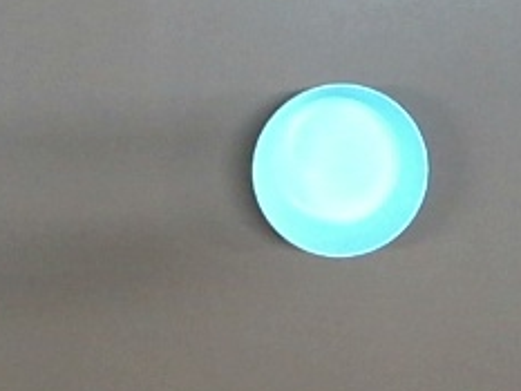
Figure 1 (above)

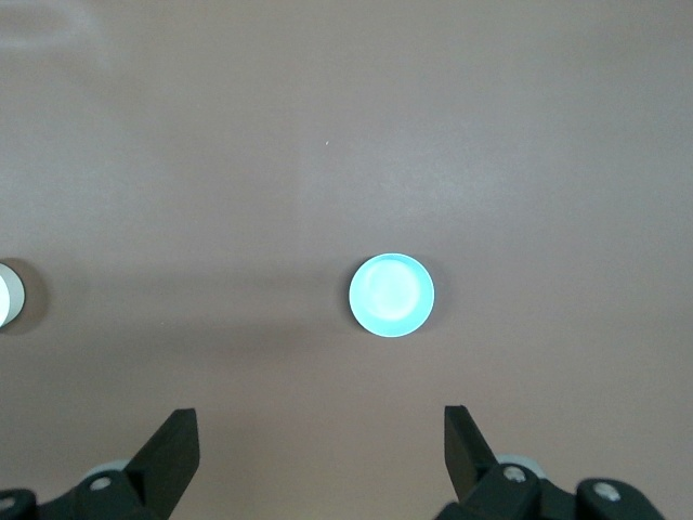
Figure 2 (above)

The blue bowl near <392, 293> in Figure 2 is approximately 0.122 m in width.
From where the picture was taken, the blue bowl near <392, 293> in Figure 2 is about 0.615 m away.
